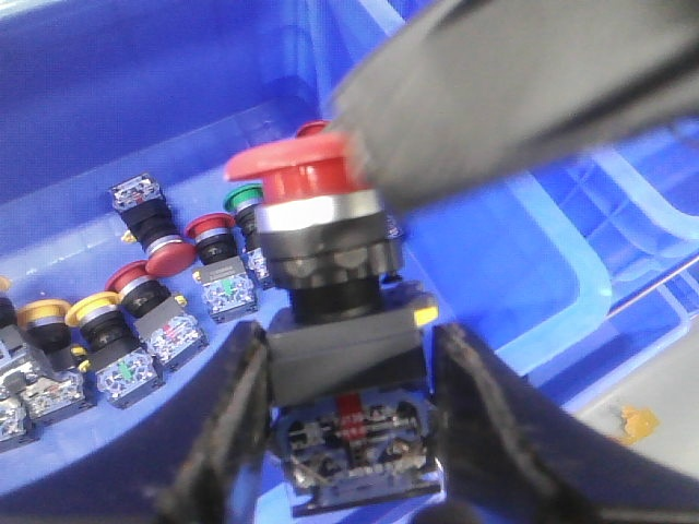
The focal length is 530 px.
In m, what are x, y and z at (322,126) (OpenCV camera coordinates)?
(-0.021, -0.086, 0.410)

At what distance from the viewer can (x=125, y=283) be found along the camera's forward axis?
384 millimetres

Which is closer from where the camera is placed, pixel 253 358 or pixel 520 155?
pixel 520 155

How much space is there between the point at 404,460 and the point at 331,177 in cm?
5.9

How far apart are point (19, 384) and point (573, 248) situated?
322 millimetres

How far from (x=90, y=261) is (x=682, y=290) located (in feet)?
2.958

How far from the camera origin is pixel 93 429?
36.6 cm

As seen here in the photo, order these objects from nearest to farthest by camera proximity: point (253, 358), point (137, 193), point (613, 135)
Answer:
1. point (613, 135)
2. point (253, 358)
3. point (137, 193)

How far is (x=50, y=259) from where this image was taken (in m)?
0.415

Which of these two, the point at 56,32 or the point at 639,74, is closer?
the point at 639,74

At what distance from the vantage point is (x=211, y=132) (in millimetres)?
475

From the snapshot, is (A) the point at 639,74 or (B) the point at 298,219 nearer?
(A) the point at 639,74

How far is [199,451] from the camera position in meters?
0.068

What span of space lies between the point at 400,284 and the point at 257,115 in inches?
15.63

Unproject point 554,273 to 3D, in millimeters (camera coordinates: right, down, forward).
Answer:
(105, 18, 276)

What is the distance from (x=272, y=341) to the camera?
104 mm

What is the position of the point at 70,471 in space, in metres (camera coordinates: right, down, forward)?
(-0.032, 0.027, 0.063)

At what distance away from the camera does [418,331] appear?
0.104 metres

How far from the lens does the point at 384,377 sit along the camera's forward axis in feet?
0.341

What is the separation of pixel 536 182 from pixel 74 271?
340 mm

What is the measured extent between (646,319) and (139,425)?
3.305ft

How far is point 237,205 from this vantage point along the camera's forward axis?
417 mm

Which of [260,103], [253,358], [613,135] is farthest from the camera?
[260,103]
